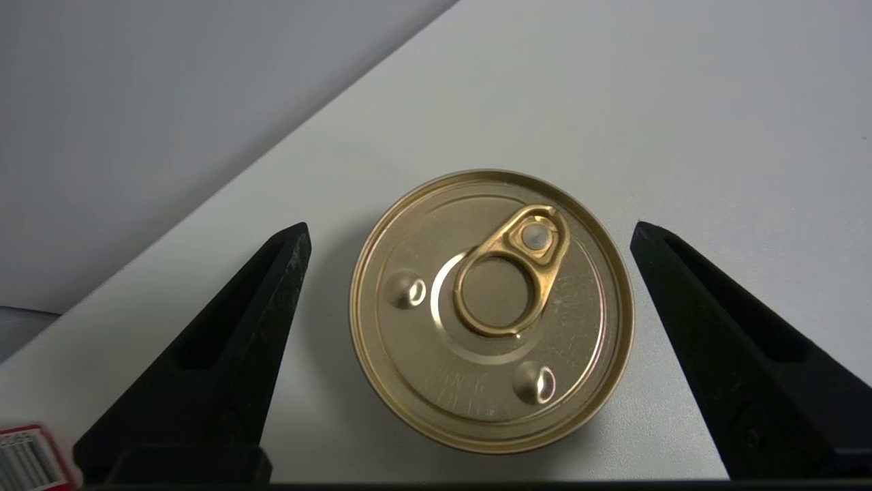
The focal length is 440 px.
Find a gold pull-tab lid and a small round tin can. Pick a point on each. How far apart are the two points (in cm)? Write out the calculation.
Gold pull-tab lid: at (528, 241), depth ≈ 11.4 cm
Small round tin can: at (492, 311), depth ≈ 11.1 cm
Gap across the image ≈ 2.0 cm
Depth gap = 11.4 − 11.1 = 0.3 cm
Straight-line distance = √(gap across the image² + depth gap²) = √(2.0² + 0.3²) = 2.0 cm
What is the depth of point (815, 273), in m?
0.154
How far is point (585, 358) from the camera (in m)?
0.105
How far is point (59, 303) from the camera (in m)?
0.144
